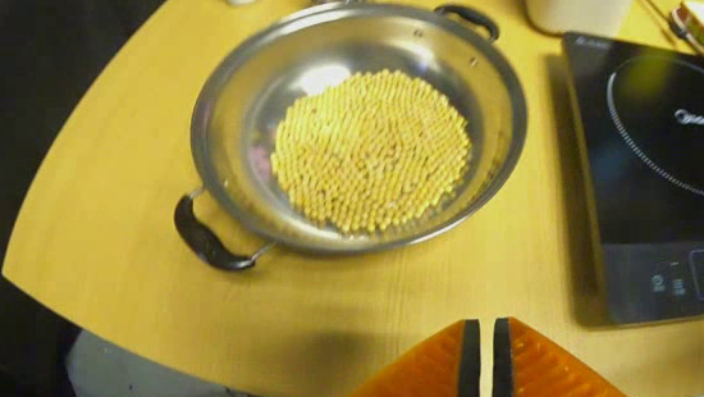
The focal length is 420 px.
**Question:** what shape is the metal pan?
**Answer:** it's round, with sides that slope up like a shallow bowl.

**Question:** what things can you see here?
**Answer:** there's a metal pan with small yellow bean-like pieces in it, a black cooktop, a yellow table, part of a white container and the gripper's orange fingers.

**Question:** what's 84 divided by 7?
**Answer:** 84 divided by 7 is 12.

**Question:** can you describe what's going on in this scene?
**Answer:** a shiny two-handled pan holding lots of small yellowish bean-like pieces sits on a yellow wooden-looking table. a flat black cooktop is off to the right, and the orange tips of a gripper poke in at the bottom. the area beyond the table on the left is dark.

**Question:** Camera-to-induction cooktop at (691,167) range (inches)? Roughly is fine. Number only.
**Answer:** 10

